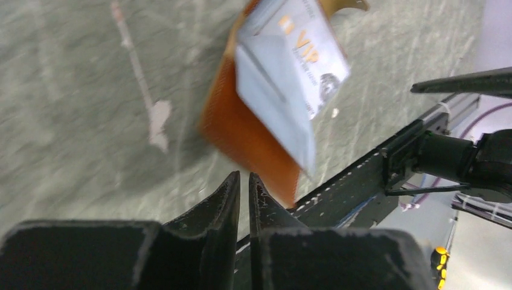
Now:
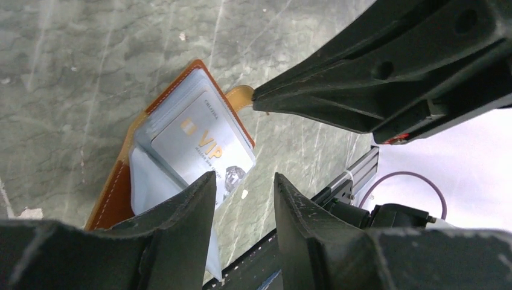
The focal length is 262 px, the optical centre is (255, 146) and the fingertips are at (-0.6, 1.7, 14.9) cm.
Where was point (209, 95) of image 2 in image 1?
out of view
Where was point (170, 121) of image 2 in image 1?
[269, 17]
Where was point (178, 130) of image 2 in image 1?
[277, 28]
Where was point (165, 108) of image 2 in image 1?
[262, 6]
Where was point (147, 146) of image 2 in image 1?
[249, 46]
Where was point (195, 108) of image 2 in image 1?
[293, 3]
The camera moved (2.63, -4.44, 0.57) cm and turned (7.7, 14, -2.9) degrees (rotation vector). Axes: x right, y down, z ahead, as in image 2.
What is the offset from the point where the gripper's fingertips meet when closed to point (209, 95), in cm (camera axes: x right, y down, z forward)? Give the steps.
Match in image 1: out of view, so can't triangulate
Estimated depth ≈ 18.5 cm
Right of the camera = (x - centre x) · depth / focal length = (209 - 255) · 18.5 / 262 = -3.2 cm
Down from the camera = (y - centre y) · depth / focal length = (95 - 146) · 18.5 / 262 = -3.6 cm
Offset = (right, down, depth) - fingertips = (-3.2, -3.6, 18.5) - (-0.6, 1.7, 14.9) = (-2.6, -5.3, 3.6) cm
Would the fingertips close on that exact spot? no
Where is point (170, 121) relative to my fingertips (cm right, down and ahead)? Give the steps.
Match in image 1: (269, 17)
Lens distortion: small
Corrected for the turn = (269, 17) rotated by (-7.7, -14, 2.9) degrees = (211, 56)
Shift in y = 56 - 121 = -65 px
Pixels from centre = 56 - 146 = -90 px
Depth = (focal length · move down - pixels from centre · move ahead) / shift = (262 · (-4.44) - (-90) · 0.57) / (-65) = (-1163.28 - (-51.3)) / (-65) = -1111.98 / (-65) = 17.1 cm
Right of the camera = (x - centre x) · depth / focal length = (170 - 255) · 17.1 / 262 = -5.5 cm
Down from the camera = (y - centre y) · depth / focal length = (121 - 146) · 17.1 / 262 = -1.6 cm
Offset = (right, down, depth) - fingertips = (-5.5, -1.6, 17.1) - (-0.6, 1.7, 14.9) = (-4.9, -3.3, 2.2) cm
Would the fingertips close on that exact spot? no
